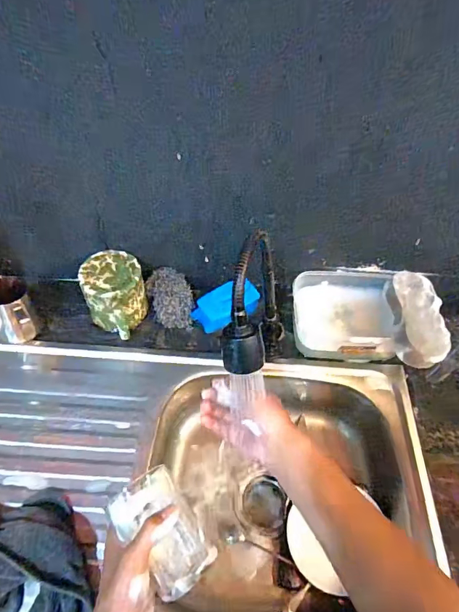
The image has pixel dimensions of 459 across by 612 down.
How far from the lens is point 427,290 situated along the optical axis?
64.1 centimetres

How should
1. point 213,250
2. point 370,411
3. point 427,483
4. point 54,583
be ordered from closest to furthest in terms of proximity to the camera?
point 54,583 < point 427,483 < point 370,411 < point 213,250

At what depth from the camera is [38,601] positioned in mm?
462

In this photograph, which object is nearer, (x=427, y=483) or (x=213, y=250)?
(x=427, y=483)

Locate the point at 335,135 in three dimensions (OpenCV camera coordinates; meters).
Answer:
(0.171, -0.276, 0.652)

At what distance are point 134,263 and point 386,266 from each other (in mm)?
436

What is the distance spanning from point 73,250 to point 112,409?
284mm

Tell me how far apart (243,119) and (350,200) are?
0.224 m

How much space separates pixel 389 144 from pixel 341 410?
446 millimetres

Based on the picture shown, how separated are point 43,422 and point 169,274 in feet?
1.028

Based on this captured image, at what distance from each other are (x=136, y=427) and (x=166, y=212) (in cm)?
36.4

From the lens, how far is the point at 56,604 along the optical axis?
1.542ft

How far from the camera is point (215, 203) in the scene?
70.1 cm

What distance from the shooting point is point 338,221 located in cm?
70.5

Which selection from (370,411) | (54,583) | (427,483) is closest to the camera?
(54,583)

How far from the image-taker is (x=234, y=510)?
2.140 ft

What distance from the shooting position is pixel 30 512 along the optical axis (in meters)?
0.506

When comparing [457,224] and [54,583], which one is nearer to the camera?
[54,583]

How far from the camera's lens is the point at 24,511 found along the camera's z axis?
50.8cm

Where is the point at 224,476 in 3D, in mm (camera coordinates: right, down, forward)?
(-9, 282, 670)

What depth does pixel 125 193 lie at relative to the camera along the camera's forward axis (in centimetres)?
70.1

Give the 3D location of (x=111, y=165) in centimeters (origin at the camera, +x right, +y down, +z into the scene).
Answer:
(-19.9, -23.7, 68.3)
